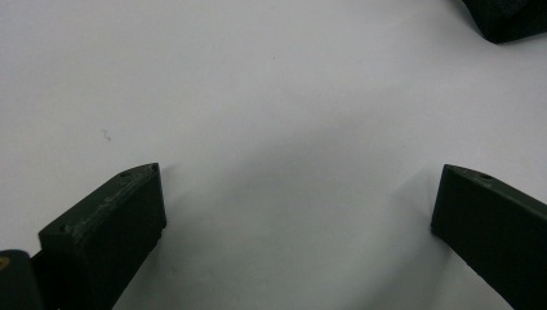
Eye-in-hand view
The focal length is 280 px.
Q1. Estimate the distance between the camera and the point at <425, 227>. Answer in a sentence.
A1. The point at <425, 227> sits about 97mm away.

Q2. Can you tell how far the point at <348, 149> is from the camera? Tell me briefly.
A2. Looks like 111mm.

Q3. What depth would a depth sensor at the camera report for the pouch at <510, 17>? Answer in a sentence.
A3. It's roughly 125mm from the lens.

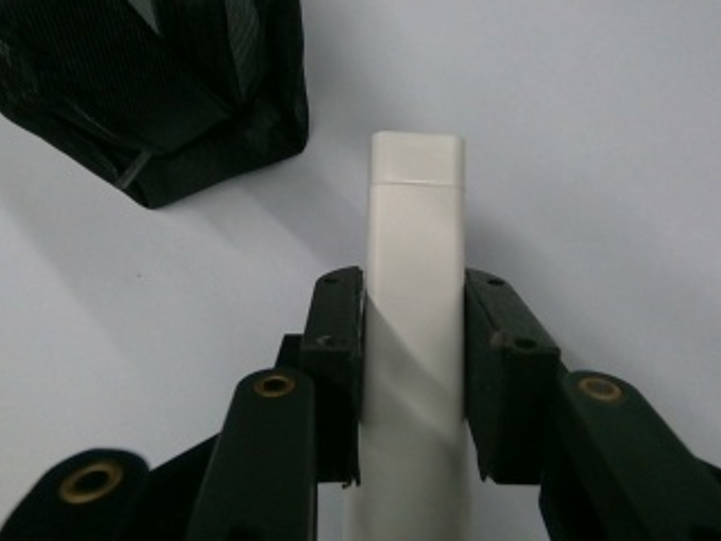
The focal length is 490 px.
Q4. Estimate the distance between the camera and the point at <566, 217>. Answer in a sentence.
A4. The point at <566, 217> sits about 144mm away.

Q5. Can you tell how far the point at <580, 359> is from the camera? Tell me briefly.
A5. Looks like 134mm.

Q6. What depth would a depth sensor at the camera report for the slim white bar at <417, 271>? Answer in a sentence.
A6. It's roughly 91mm from the lens.

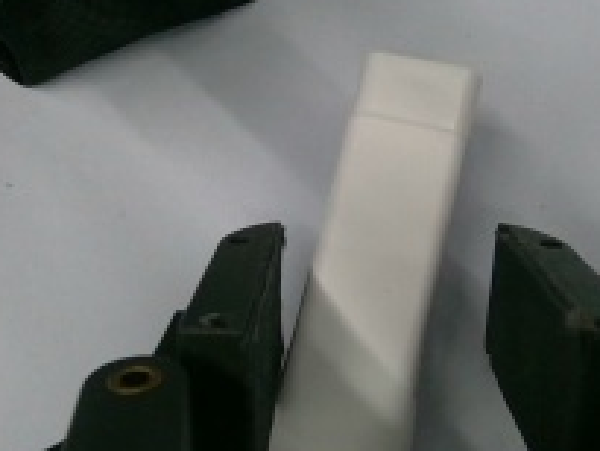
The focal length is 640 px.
Q7. Estimate the distance between the camera and the white oblong bar at <384, 270>. Answer in a sentence.
A7. The white oblong bar at <384, 270> sits about 96mm away.

Q8. Can you tell how far the point at <402, 27> is from the camera? Tell me briefly.
A8. Looks like 125mm.

Q9. What depth would a depth sensor at the camera report for the point at <349, 197>? Answer in a sentence.
A9. It's roughly 99mm from the lens.

